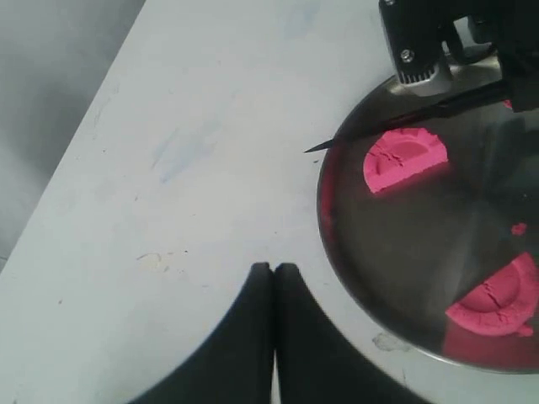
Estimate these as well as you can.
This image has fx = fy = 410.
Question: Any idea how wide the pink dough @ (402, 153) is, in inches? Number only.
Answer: 1.7

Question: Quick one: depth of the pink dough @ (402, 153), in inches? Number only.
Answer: 13.6

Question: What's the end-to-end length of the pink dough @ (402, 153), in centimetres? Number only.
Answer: 6.4

